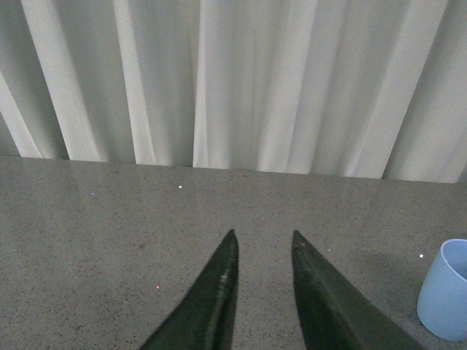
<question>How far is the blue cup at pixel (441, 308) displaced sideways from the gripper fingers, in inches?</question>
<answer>Right 9.0 in</answer>
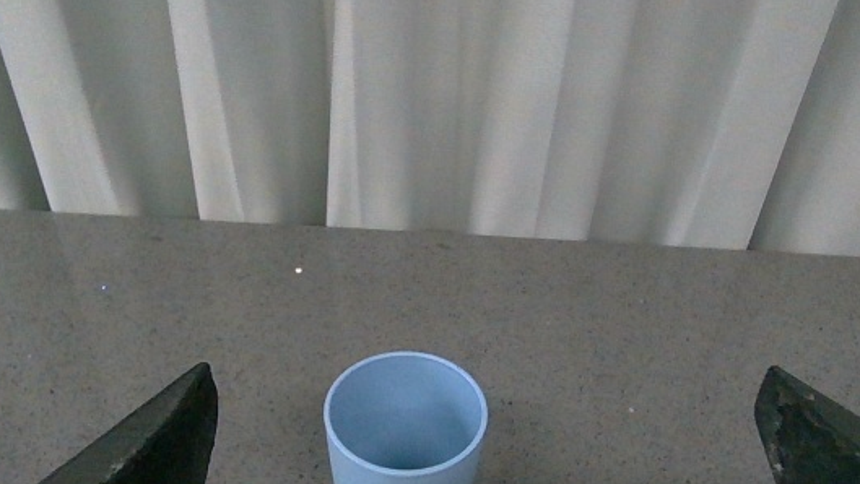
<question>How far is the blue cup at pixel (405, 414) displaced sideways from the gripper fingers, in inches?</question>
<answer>Left 0.7 in</answer>
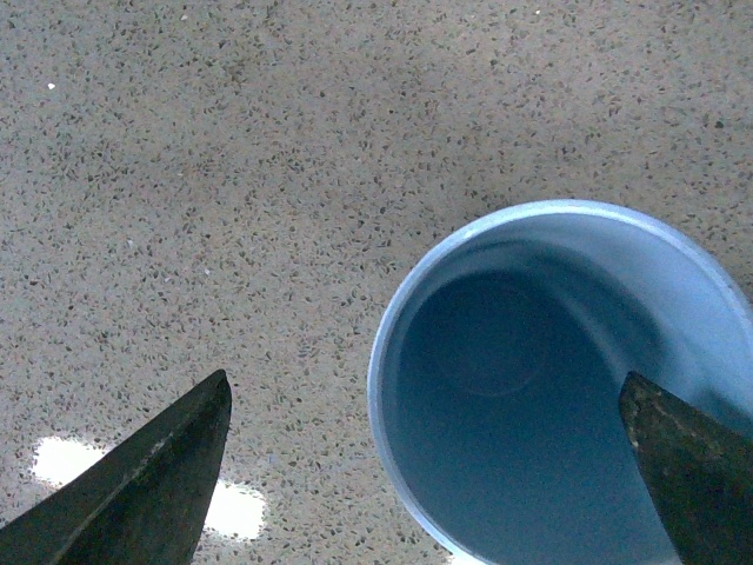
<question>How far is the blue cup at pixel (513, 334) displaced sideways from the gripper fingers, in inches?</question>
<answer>Right 1.9 in</answer>
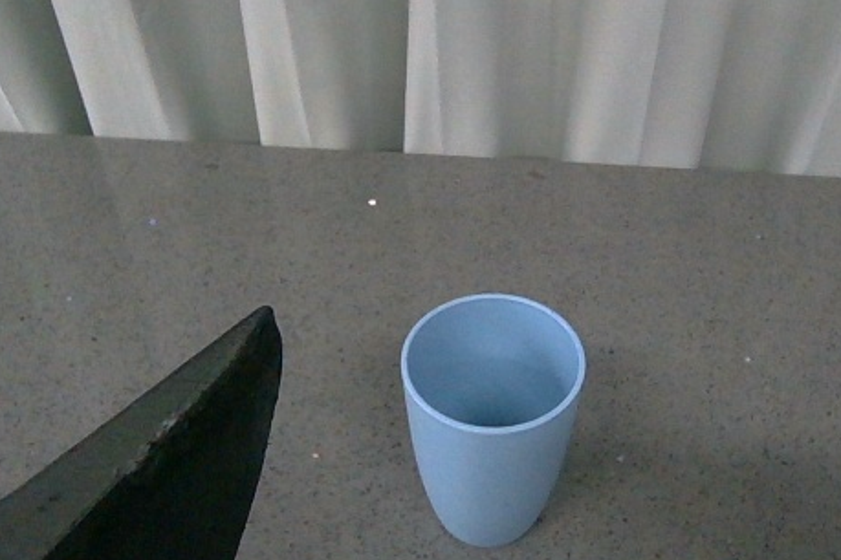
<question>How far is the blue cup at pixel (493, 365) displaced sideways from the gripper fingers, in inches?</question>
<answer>Left 0.7 in</answer>
